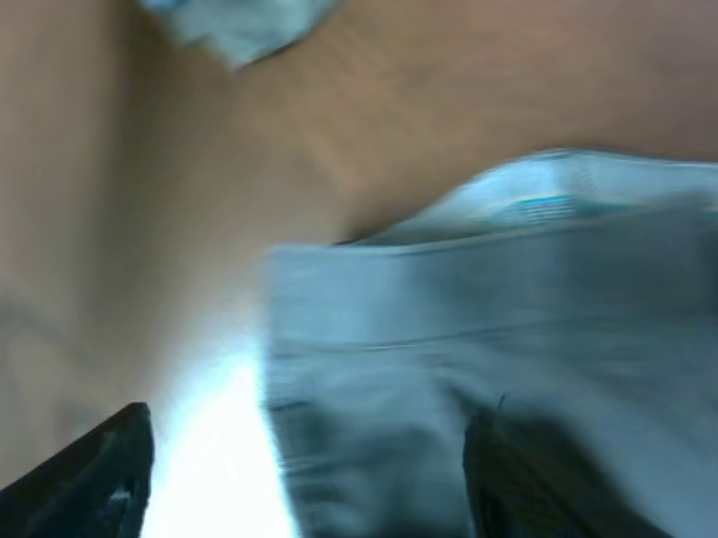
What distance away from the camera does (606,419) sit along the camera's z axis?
0.607 feet

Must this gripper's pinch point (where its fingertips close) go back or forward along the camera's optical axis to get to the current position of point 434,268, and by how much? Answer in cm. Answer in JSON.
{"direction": "forward", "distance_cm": 10.1}

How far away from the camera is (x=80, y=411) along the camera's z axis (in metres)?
0.283

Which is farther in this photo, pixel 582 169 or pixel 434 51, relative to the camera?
pixel 434 51

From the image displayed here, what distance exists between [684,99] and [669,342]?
0.377 ft

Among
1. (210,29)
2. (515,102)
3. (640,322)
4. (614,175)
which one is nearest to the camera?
(640,322)

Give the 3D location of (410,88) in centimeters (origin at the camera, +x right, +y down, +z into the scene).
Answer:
(2.6, -9.4, 25.5)

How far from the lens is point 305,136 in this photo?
26.6cm

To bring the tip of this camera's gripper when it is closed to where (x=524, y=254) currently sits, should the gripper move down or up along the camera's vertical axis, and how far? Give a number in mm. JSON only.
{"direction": "up", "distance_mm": 40}

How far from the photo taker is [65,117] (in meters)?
0.303

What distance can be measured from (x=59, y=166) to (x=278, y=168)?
15.8 cm

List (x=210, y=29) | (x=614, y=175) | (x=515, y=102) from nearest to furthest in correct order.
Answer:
(x=614, y=175)
(x=515, y=102)
(x=210, y=29)

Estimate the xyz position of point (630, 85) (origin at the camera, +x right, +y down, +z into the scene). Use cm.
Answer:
(12.3, -8.4, 23.4)

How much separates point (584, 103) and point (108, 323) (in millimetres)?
285

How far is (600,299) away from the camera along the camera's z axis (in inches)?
7.40

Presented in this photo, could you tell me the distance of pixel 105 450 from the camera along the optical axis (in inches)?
2.75

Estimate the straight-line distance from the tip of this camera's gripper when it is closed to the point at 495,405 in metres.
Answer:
0.119

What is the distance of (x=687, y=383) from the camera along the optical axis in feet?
0.607

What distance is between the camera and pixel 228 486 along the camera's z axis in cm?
26.0

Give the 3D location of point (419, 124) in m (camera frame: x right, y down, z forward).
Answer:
(0.030, -0.074, 0.253)

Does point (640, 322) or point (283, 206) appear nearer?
point (640, 322)

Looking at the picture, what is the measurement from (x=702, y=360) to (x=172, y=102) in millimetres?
290

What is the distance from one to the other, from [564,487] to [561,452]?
0.441 ft

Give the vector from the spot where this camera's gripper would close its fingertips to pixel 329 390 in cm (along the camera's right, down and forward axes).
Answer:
(-0.3, 1.8, 11.4)

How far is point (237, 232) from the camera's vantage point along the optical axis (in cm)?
27.0

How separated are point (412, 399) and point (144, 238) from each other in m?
0.186
